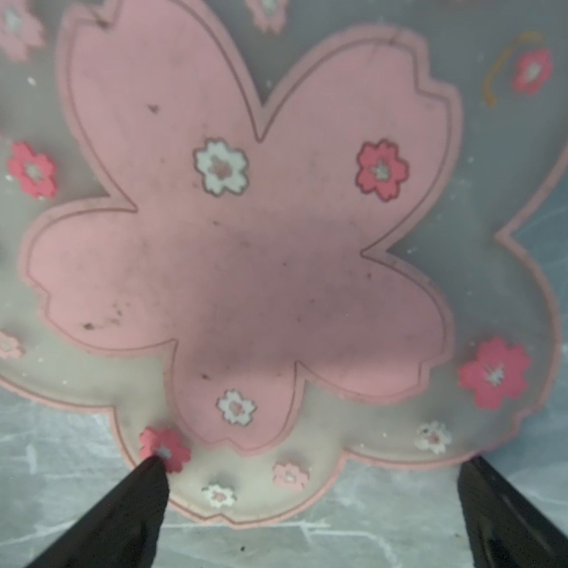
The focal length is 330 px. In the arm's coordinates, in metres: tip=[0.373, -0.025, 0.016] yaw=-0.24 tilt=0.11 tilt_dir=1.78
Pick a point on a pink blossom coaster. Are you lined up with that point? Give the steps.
Pink blossom coaster: at (210, 247)
Going straight down, the gripper lands at: (308, 464)
Offset right in the picture ≈ -0.022 m
Offset up in the picture ≈ 0.061 m
Picture right, in the arm's axes = (cos(yaw), sin(yaw)) = (cos(-0.24), sin(-0.24)) = (0.971, -0.238)
Picture up, in the arm's axes = (-sin(yaw), cos(yaw)) = (0.238, 0.971)
Move = offset right × picture right + offset up × picture up = -0.022 × (0.971, -0.238) + 0.061 × (0.238, 0.971) = (-0.007, 0.064) m
New position = tip + move = (0.373, -0.025) + (-0.007, 0.064) = (0.366, 0.039) m
Distance to move = √((-0.007)² + 0.064²) = 0.064 m
Lined up (within 0.02 m)? 0.064 ≥ 0.02, so no
